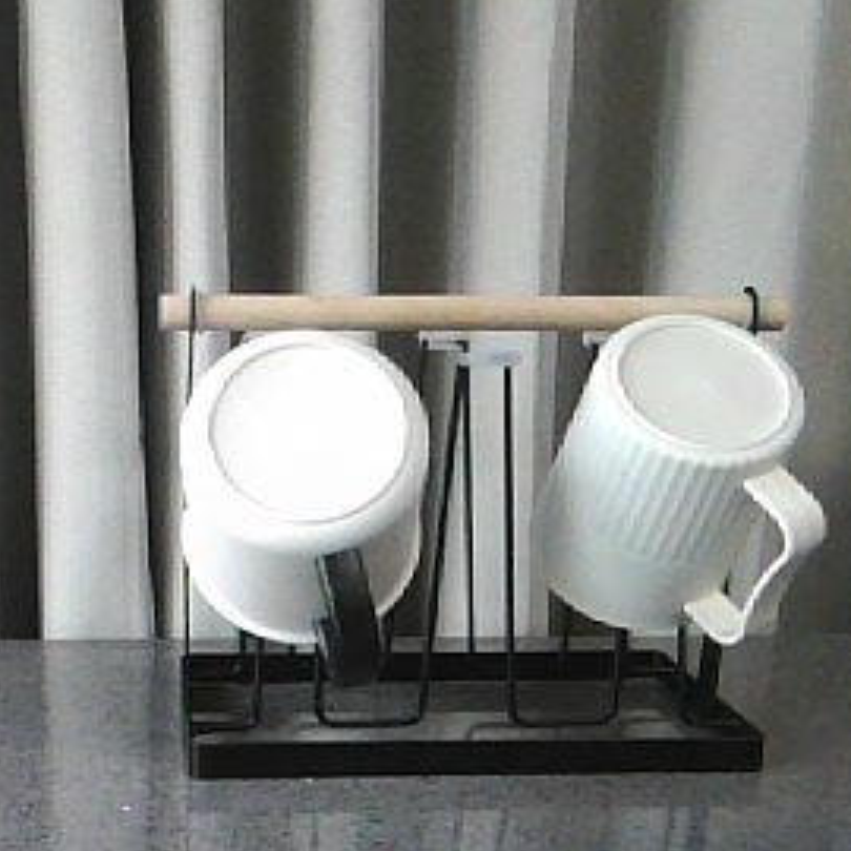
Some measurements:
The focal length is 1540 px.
[INFO] the cup @ [666, 474] width (real): 98 mm
